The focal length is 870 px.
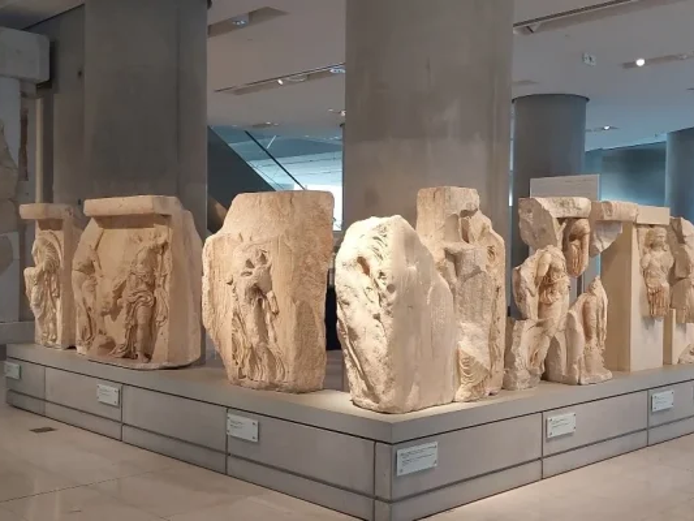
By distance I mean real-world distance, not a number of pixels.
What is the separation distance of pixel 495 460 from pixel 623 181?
767 inches

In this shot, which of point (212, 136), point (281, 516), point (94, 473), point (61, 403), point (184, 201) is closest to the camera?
point (281, 516)

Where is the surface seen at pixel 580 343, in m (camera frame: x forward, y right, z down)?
(5.33, 1.46, 0.52)

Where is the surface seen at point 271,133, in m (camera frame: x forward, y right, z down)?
(18.91, -1.62, -2.74)

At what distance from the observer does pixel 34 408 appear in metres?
6.74

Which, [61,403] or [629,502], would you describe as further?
[61,403]

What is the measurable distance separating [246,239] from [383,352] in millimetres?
1335

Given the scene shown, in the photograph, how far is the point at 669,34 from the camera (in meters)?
9.72

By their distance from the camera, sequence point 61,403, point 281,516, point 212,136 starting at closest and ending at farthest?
point 281,516, point 61,403, point 212,136

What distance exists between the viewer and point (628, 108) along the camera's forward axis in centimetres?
1484

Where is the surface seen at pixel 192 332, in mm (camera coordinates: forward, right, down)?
(6051, -1056, 495)

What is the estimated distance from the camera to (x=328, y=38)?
1072cm

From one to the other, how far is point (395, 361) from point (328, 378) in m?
1.86

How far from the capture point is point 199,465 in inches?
203

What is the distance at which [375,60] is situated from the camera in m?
5.48

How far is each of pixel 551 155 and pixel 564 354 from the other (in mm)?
8439

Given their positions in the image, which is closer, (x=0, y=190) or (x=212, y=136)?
(x=0, y=190)

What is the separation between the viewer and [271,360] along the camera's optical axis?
5083mm

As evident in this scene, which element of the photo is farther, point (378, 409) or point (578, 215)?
point (578, 215)

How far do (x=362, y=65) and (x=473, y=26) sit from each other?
74cm

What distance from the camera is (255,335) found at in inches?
202

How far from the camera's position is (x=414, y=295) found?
442 centimetres

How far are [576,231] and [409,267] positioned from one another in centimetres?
168
